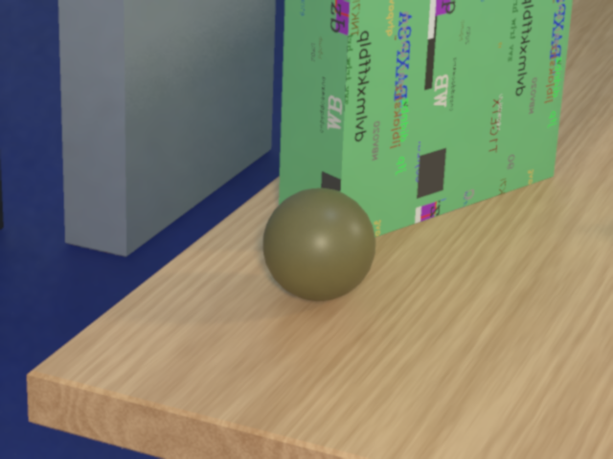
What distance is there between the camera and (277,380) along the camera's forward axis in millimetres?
759

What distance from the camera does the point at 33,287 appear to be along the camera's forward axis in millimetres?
2548

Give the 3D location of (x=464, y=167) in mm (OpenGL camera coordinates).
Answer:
(96, 38, -954)

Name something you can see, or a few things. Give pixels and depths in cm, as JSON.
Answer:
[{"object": "ball", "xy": [319, 244], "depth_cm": 80.4}]

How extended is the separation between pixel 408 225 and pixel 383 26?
5.21 inches

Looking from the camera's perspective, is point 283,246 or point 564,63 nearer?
point 283,246

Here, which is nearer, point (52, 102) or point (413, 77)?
point (413, 77)

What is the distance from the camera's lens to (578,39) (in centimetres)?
131.3

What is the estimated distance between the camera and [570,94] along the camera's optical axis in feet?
3.868

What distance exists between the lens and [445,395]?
75.1 centimetres

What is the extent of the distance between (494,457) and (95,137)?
6.446ft

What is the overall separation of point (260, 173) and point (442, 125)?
2.125 m

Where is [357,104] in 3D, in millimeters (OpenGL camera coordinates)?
(29, 70, -872)

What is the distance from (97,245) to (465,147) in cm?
179.1

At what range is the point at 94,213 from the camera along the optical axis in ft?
8.719

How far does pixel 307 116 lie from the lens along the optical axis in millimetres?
891

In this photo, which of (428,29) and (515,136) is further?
(515,136)

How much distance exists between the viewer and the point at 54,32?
12.652 feet
